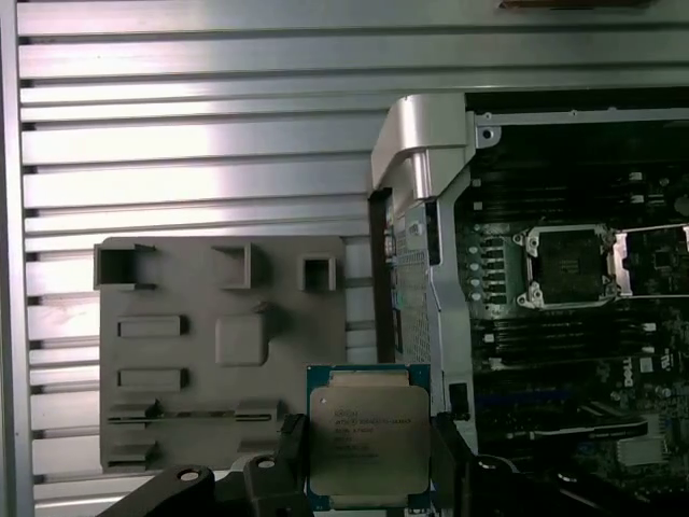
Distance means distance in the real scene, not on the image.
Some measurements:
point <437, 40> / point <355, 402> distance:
0.378m
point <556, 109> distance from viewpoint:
0.235m
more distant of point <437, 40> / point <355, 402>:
point <437, 40>
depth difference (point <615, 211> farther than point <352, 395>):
0.239m
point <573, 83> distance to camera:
0.414m
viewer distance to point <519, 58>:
0.412m
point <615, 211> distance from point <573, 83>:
0.133m
